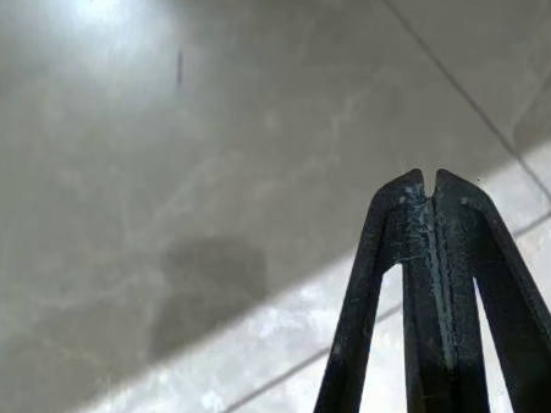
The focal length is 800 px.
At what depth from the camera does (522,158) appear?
0.89 metres

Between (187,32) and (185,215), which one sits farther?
(187,32)

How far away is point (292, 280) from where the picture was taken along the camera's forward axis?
33.17 inches

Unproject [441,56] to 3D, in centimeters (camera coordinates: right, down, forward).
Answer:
(20.6, -18.3, 96.6)

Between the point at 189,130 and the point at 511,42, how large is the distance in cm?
40.6

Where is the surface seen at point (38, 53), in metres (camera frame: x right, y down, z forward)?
(-0.284, -0.186, 1.016)

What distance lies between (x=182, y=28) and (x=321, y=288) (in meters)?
0.39

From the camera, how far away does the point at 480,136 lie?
2.981 ft

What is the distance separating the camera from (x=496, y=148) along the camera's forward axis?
0.90 meters

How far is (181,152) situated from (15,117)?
8.02 inches

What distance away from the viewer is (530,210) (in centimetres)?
85.8

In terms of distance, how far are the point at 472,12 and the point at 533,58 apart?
0.328 feet

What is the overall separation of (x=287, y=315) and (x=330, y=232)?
0.346 feet

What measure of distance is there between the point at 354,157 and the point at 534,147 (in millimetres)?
208

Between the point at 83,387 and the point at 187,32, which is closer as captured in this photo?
the point at 83,387

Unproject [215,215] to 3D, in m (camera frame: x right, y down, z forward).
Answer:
(-0.062, 0.011, 0.887)

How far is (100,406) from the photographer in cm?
79.4

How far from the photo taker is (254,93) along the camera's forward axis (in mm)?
962

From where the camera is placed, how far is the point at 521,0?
3.270 ft

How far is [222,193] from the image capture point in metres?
0.90
